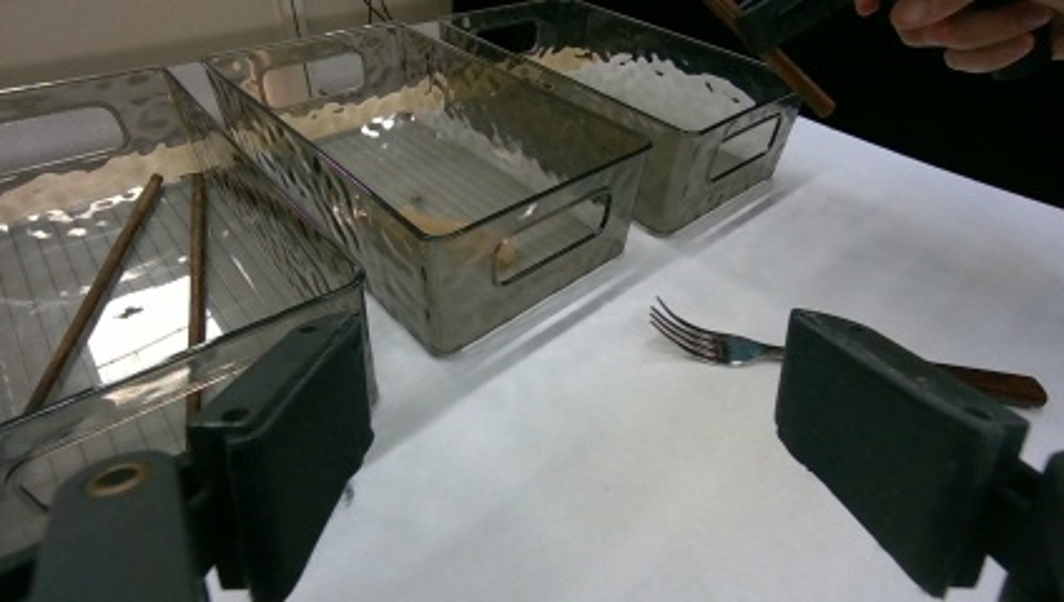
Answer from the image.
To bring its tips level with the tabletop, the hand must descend 13.0 cm.
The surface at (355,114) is 1.6 cm above the tabletop.
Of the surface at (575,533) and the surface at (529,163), the surface at (529,163) is higher.
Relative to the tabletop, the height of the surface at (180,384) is 6.8 cm.
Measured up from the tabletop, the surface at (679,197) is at 3.3 cm.
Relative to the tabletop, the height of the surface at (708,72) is 5.9 cm.
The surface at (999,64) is 13.0 cm above the tabletop.
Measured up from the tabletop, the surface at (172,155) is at 2.4 cm.
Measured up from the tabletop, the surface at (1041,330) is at 0.0 cm.
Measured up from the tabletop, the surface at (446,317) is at 3.0 cm.
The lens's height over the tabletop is 21.1 cm.
